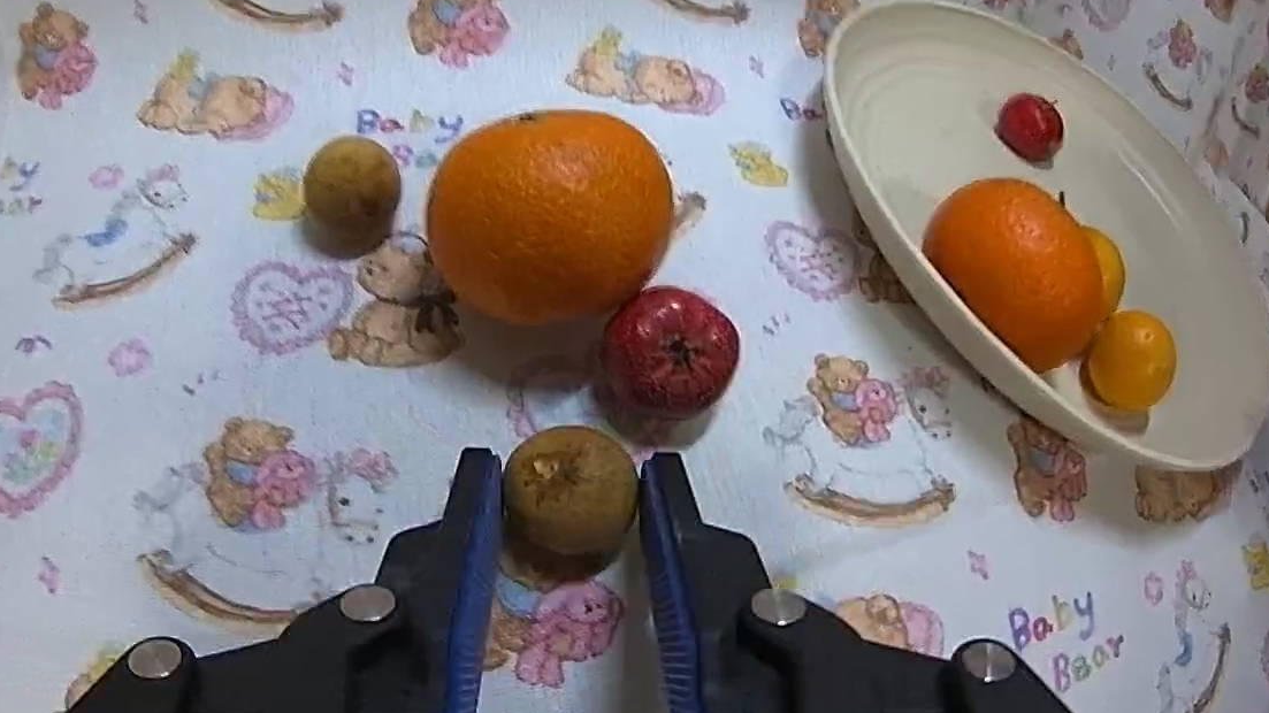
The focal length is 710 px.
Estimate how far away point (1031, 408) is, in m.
0.136
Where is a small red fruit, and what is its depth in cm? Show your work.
Pixel: (671, 344)
Opposite edges: (609, 323), (728, 382)
Span in the image = √((728 − 609)² + (382 − 323)²) = 133 px
Physical span ≈ 2.6 cm
Distance from the camera = focal length × physical span / span in the image = 710 × 2.6 / 133 = 13.9 cm
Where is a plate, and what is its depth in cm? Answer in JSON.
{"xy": [920, 74], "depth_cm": 22.2}
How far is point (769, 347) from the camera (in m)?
0.159
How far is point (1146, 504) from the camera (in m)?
0.141
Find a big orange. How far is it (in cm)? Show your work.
Pixel: (550, 214)
Opposite edges: (427, 235), (672, 196)
Span in the image = √((672 − 427)² + (235 − 196)²) = 248 px
Physical span ≈ 4.8 cm
Distance from the camera = focal length × physical span / span in the image = 710 × 4.8 / 248 = 13.7 cm
